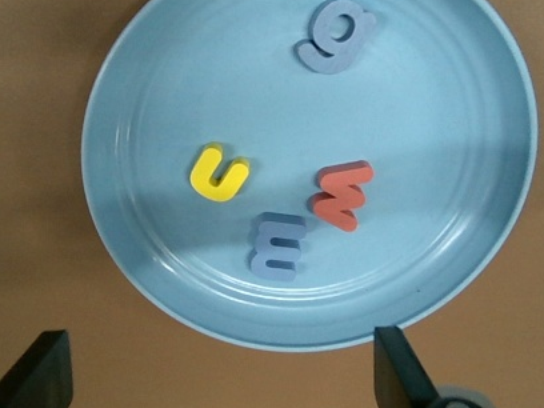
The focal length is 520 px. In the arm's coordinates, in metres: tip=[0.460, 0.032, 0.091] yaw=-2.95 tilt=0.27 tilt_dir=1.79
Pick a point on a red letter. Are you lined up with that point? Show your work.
Red letter: pixel (342, 194)
Spot straight below the gripper: (231, 197)
Offset right in the image ≈ 0.052 m
Offset up in the image ≈ 0.005 m
Image right, in the arm's axes = (cos(yaw), sin(yaw)) = (cos(-2.95), sin(-2.95)) = (-0.982, -0.190)
Image up, in the arm's axes = (-sin(yaw), cos(yaw)) = (0.190, -0.982)
Move = offset right · image right + offset up · image up = 0.052 · (-0.982, -0.190) + 0.005 · (0.190, -0.982) = (-0.050, -0.015) m
Goal = tip + move = (0.460, 0.032) + (-0.050, -0.015) = (0.410, 0.017) m
Length of the move = √((-0.050)² + (-0.015)²) = 0.052 m
Lined up (within 0.02 m)? 0.052 ≥ 0.02, so no
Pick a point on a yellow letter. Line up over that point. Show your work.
Yellow letter: pixel (207, 176)
Spot straight below the gripper: (231, 197)
Offset right in the image ≈ -0.011 m
Offset up in the image ≈ 0.015 m
Image right, in the arm's axes = (cos(yaw), sin(yaw)) = (cos(-2.95), sin(-2.95)) = (-0.982, -0.190)
Image up, in the arm's axes = (-sin(yaw), cos(yaw)) = (0.190, -0.982)
Move = offset right · image right + offset up · image up = -0.011 · (-0.982, -0.190) + 0.015 · (0.190, -0.982) = (0.014, -0.013) m
Goal = tip + move = (0.460, 0.032) + (0.014, -0.013) = (0.474, 0.019) m
Length of the move = √(0.014² + (-0.013)²) = 0.019 m
Lined up to begin with (within 0.02 m)? 0.019 < 0.02, so yes
